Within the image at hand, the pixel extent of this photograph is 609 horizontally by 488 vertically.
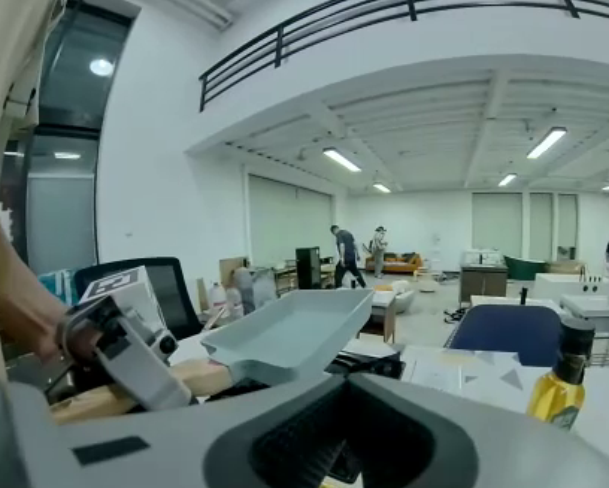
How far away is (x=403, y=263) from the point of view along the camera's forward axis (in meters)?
4.233

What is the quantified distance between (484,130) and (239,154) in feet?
9.550

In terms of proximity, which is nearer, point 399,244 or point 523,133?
point 523,133

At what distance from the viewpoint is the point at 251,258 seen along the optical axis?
327.0 cm

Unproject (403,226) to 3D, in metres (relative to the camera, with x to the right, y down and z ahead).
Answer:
(2.090, -0.415, 4.496)

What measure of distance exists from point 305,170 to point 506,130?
10.417 ft

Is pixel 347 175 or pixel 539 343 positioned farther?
pixel 347 175

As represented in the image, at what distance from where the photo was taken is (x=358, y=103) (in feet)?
6.093

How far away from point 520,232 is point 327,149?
4187mm

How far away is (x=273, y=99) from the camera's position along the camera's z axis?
166.1 centimetres

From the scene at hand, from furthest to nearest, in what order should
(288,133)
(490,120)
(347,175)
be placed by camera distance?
(347,175) → (288,133) → (490,120)

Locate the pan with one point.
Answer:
(288, 330)

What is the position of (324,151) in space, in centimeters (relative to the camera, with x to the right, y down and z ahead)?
(20.4, -105.0, 249.4)

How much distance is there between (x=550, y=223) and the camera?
291.2 centimetres

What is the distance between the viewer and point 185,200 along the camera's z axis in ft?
8.205

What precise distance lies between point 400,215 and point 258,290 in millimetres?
3313

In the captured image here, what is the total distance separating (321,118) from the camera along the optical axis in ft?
6.395

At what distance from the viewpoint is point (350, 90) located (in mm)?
1445
